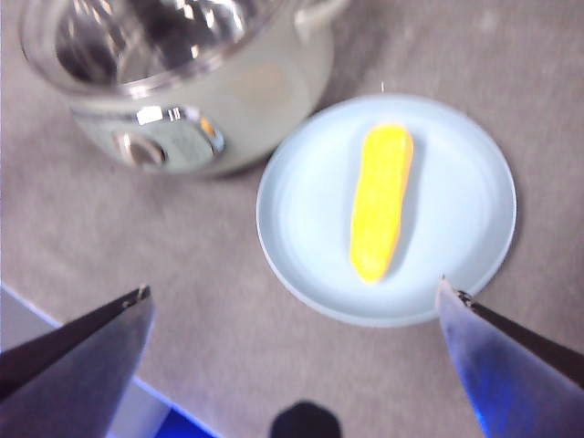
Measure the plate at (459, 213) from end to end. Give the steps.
True size ≈ 20.0 cm
Edges: (256, 210), (516, 210)
Apparent size = 516 - 256 = 260 px
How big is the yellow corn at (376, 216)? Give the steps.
True size ≈ 12.8 cm
Edges: (367, 281), (391, 124)
Apparent size = √((391 - 367)² + (281 - 124)²) = 159 px
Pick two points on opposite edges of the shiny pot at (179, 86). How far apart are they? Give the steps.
True size ≈ 21.3 cm
Edges: (56, 86), (324, 86)
Apparent size = 324 - 56 = 268 px
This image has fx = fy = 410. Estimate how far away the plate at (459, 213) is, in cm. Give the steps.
Distance from the camera = focal length · true size / apparent size = 410 · 20.0 / 260 = 31.5 cm
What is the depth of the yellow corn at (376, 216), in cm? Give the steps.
Distance from the camera = focal length · true size / apparent size = 410 · 12.8 / 159 = 33.0 cm
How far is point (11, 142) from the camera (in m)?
0.48
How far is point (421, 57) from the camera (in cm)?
40.3
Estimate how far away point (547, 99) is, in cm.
35.5
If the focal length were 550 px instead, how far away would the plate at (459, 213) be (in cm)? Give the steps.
Distance from the camera = focal length · true size / apparent size = 550 · 20.0 / 260 = 42.3 cm
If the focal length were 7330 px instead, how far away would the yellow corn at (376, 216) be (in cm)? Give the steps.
Distance from the camera = focal length · true size / apparent size = 7330 · 12.8 / 159 = 590.1 cm
